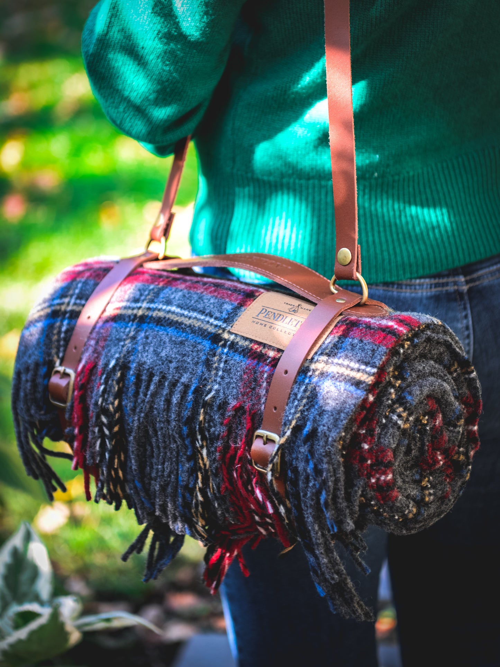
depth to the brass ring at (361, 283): 71.3 cm.
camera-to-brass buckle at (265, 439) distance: 67.7 cm.
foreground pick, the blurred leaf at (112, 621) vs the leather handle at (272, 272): The leather handle.
